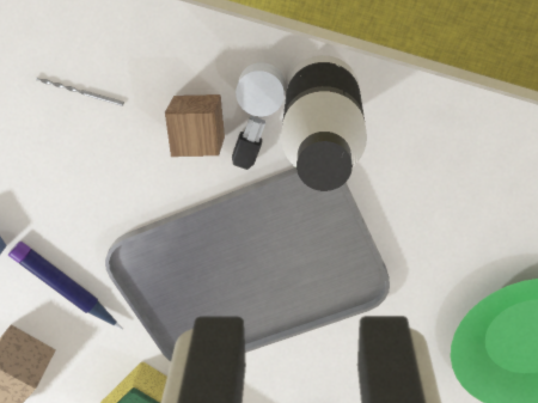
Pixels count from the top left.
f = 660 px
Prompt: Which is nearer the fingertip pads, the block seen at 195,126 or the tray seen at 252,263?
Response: The block

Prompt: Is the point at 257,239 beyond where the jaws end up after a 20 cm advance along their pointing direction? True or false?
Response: True

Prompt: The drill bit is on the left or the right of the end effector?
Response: Left

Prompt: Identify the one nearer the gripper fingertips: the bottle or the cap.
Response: The bottle

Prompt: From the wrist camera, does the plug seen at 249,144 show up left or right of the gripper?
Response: Left

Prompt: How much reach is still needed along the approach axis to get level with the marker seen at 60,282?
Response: 32.0 cm

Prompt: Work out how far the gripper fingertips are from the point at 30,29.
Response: 38.2 cm

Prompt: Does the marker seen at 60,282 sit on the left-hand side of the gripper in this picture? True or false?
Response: True

